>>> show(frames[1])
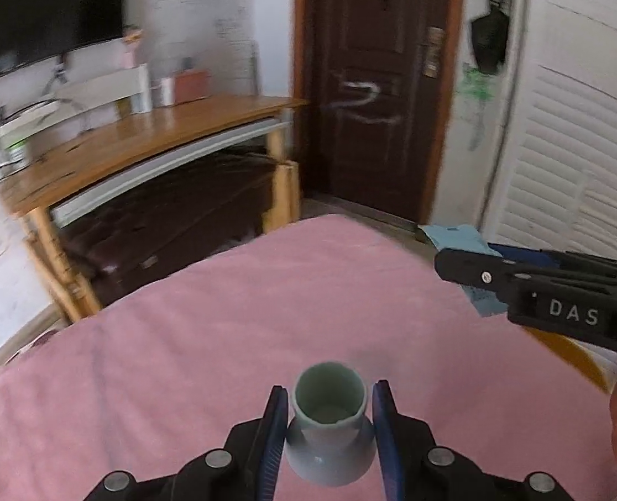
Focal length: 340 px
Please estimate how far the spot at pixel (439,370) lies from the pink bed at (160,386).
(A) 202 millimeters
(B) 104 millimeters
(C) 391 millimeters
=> A
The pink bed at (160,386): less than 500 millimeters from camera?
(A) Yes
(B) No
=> A
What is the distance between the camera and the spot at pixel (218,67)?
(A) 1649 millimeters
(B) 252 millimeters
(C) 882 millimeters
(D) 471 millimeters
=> A
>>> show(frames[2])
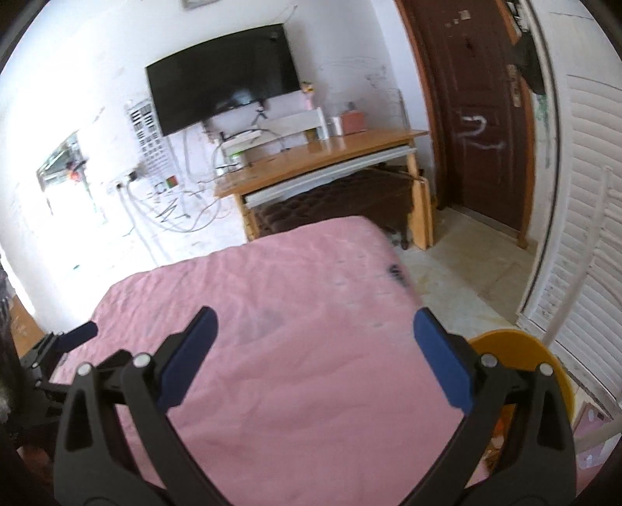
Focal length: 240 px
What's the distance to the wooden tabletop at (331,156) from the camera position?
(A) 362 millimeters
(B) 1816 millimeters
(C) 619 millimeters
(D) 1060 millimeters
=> D
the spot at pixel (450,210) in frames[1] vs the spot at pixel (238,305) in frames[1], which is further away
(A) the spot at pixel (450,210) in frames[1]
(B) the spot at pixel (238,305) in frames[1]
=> A
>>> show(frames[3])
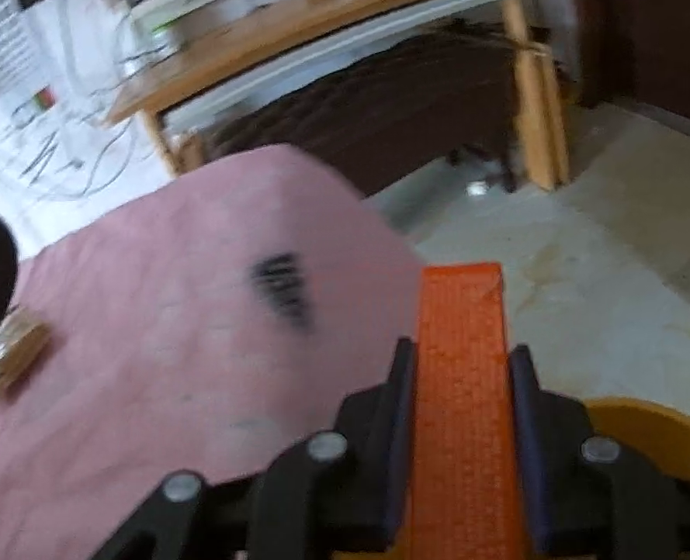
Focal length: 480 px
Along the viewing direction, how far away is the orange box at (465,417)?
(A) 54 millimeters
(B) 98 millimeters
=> B
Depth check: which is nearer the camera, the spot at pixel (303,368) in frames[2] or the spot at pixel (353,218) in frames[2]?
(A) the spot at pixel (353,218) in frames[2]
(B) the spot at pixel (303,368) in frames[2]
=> B
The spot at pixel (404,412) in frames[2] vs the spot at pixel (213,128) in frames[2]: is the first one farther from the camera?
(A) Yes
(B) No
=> B
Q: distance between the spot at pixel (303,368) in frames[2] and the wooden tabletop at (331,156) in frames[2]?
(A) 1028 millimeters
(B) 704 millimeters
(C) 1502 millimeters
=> A
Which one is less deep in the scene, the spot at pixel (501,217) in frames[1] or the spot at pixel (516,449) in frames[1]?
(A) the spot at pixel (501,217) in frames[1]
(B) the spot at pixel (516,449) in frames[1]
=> B
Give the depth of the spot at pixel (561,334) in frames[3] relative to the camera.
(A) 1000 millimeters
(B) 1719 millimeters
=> A
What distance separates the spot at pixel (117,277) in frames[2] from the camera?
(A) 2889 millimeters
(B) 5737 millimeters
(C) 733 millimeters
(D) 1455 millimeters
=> D
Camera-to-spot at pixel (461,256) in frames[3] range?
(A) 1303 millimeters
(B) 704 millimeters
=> A
